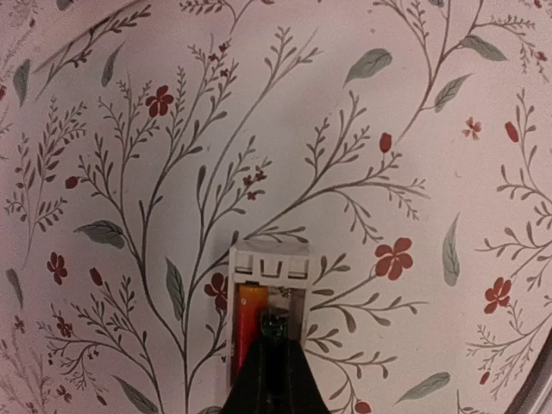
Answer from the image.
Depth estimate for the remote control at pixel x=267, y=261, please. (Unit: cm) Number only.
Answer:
9.7
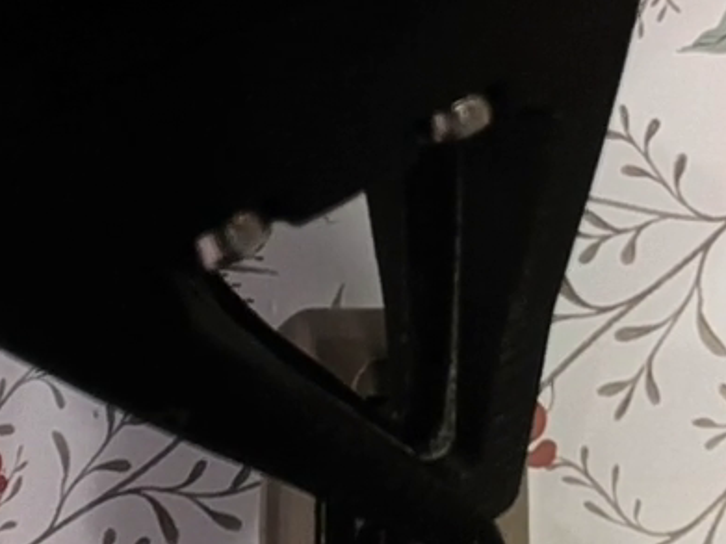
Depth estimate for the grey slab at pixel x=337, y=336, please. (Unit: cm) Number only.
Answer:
11.3
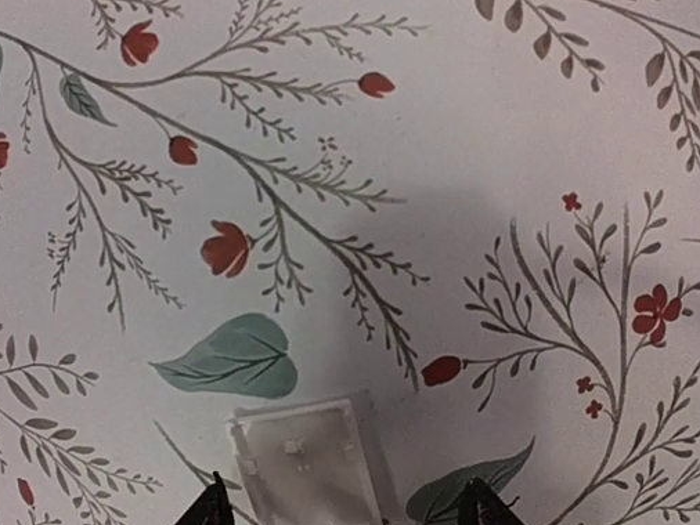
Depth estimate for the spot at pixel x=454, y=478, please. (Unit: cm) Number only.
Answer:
9.7
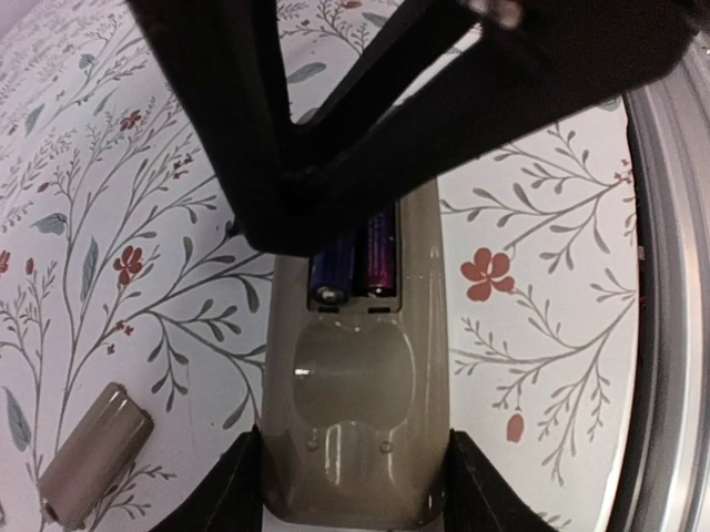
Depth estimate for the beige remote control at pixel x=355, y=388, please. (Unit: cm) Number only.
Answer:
8.5
